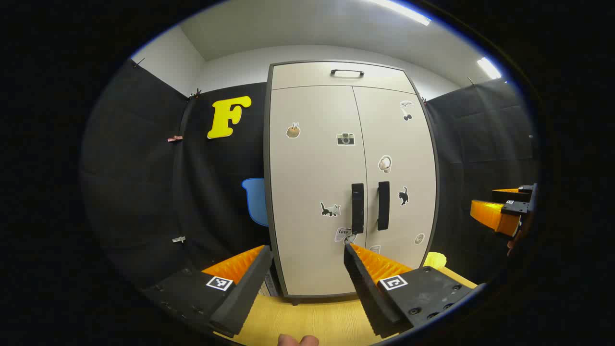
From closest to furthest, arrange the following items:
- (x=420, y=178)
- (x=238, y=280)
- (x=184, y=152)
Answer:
(x=238, y=280)
(x=420, y=178)
(x=184, y=152)

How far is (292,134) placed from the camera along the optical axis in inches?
15.93

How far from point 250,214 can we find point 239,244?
0.26 m

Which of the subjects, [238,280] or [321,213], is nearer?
[238,280]

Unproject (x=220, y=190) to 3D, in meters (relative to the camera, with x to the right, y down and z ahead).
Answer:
(-0.511, 0.105, 0.813)

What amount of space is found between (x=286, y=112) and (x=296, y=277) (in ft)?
1.92

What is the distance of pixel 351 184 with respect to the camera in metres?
0.36

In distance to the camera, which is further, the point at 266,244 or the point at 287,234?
the point at 266,244

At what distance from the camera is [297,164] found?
40.1 cm

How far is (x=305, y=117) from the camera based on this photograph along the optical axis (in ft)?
1.33

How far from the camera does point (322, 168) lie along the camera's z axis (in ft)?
1.31

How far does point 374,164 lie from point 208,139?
0.94m

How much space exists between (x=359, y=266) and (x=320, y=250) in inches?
13.58

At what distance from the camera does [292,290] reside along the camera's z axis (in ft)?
1.32

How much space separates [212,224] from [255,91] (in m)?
1.04

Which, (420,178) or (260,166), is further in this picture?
(260,166)

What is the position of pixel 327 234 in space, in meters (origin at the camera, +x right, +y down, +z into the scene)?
(0.059, 0.186, 0.394)

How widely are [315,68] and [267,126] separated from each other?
30.1 centimetres

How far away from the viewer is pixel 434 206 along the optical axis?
371 millimetres

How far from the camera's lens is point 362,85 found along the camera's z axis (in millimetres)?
410

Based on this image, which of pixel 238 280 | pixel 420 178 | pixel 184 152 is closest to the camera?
pixel 238 280

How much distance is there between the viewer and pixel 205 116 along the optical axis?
2.668 ft

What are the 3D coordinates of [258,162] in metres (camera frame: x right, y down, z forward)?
(-0.267, -0.079, 0.838)
